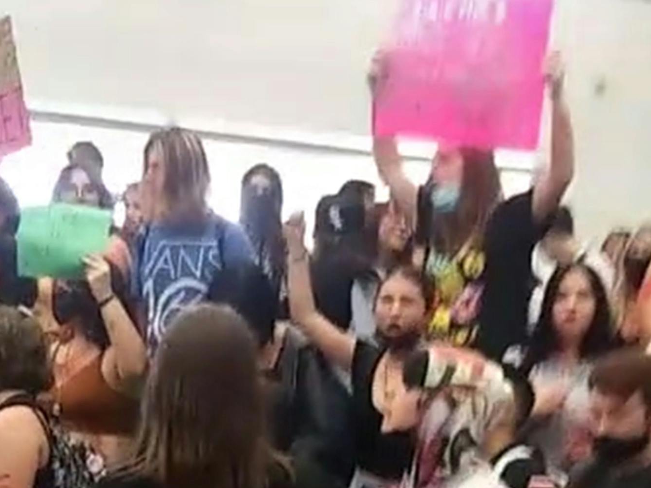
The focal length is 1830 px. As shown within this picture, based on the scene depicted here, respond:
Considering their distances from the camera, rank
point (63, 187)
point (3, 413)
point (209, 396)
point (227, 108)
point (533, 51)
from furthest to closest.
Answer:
point (227, 108)
point (63, 187)
point (533, 51)
point (3, 413)
point (209, 396)

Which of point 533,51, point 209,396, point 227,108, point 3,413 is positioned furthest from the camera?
point 227,108

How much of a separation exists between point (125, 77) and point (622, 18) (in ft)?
7.06

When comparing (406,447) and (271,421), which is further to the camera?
(406,447)

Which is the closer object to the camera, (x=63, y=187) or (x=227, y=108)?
(x=63, y=187)

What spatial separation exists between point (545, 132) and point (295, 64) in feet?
8.10

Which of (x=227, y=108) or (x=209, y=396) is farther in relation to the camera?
(x=227, y=108)

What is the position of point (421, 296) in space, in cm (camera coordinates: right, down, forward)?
(22, 12, 423)

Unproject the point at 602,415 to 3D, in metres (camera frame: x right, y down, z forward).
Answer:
(0.53, 0.33, 3.51)

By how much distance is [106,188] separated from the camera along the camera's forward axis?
5874mm

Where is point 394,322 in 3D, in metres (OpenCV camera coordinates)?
(0.16, 0.18, 4.20)

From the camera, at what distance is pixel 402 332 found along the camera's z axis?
13.8 ft

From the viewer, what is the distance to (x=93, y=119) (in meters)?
7.65

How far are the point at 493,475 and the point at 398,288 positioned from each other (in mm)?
603

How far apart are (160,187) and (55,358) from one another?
491 mm

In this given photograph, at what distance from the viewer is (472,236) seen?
434cm

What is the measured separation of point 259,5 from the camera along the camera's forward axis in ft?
25.2

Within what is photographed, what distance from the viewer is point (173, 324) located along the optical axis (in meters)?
2.93

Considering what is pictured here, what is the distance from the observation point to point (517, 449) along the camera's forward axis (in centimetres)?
382

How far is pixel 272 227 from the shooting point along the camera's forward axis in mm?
4937

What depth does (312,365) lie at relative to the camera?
4387mm

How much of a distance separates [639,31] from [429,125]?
2.64 m

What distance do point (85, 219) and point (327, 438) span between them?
0.91 metres
